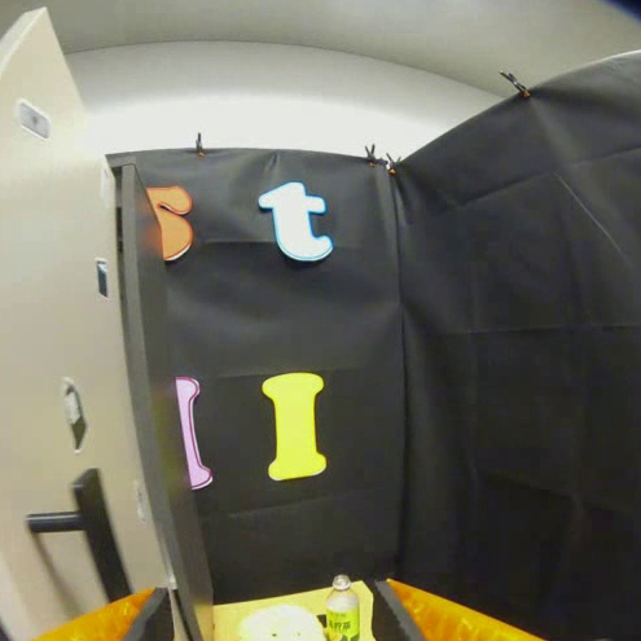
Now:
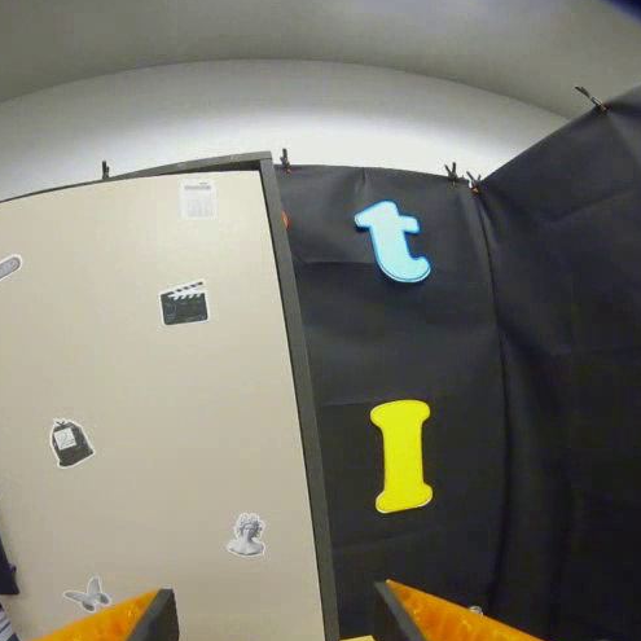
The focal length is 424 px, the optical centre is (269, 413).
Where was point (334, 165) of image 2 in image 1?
[248, 147]
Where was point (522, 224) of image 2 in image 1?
[433, 206]
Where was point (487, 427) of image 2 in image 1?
[384, 402]
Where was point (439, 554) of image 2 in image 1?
[337, 522]
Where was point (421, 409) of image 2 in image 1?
[315, 382]
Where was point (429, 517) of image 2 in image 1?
[324, 485]
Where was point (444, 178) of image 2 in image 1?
[361, 159]
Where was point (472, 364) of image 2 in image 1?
[370, 341]
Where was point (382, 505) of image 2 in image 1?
[275, 473]
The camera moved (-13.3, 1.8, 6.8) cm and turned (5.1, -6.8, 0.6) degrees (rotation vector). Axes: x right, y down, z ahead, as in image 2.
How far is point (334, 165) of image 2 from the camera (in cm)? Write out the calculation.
In image 1: (248, 147)
Lens distortion: too large to triangulate
Depth by eye ~ 105.0 cm
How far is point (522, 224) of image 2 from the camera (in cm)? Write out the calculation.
In image 1: (433, 206)
Lens distortion: too large to triangulate
Depth by eye ~ 91.5 cm
